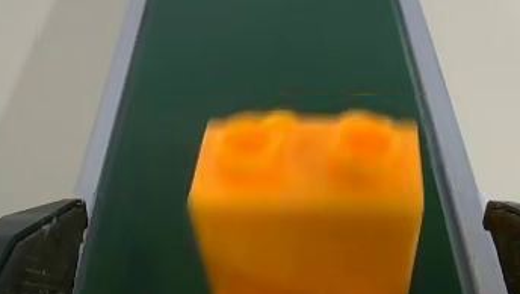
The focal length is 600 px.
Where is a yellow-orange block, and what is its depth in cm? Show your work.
Position in the image: (306, 261)
Endpoints: (203, 257), (411, 273)
Span in pixels = √((411 − 203)² + (273 − 257)²) = 209 px
Physical span ≈ 3.2 cm
Distance from the camera = focal length × physical span / span in pixels = 600 × 3.2 / 209 = 9.2 cm
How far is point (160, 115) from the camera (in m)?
0.155
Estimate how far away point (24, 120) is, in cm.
30.4
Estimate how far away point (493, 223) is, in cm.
9.7
